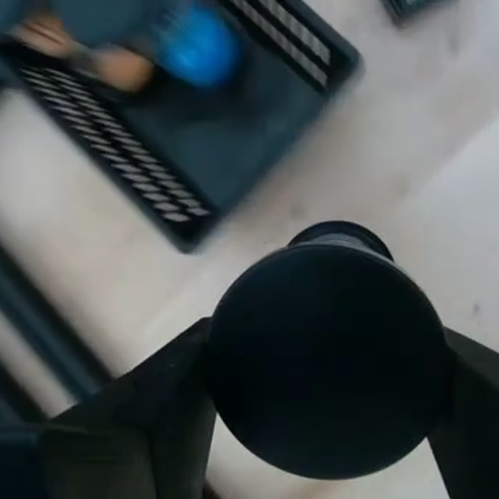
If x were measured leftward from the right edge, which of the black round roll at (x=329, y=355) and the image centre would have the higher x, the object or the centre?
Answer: the centre
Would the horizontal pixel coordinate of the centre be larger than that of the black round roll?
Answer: no
